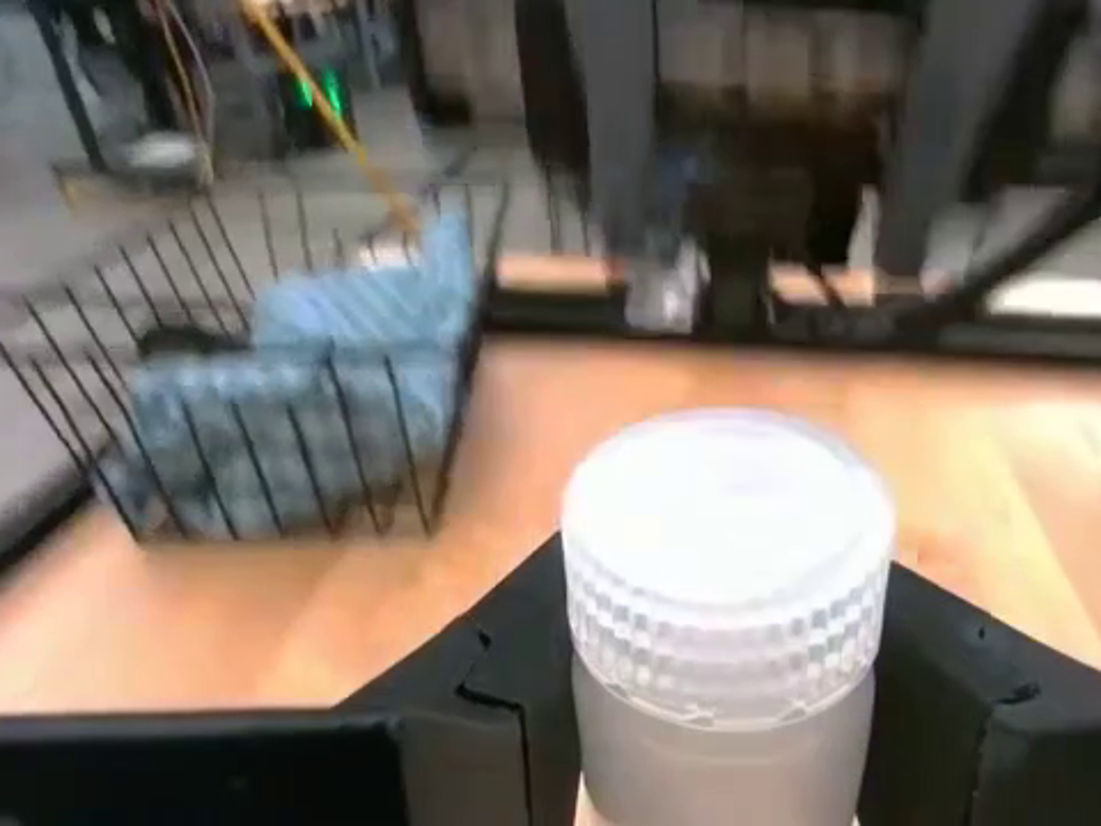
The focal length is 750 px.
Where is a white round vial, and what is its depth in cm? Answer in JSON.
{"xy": [728, 602], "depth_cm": 6.3}
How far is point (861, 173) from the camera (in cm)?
18.6
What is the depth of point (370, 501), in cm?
39.3
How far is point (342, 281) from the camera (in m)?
0.51
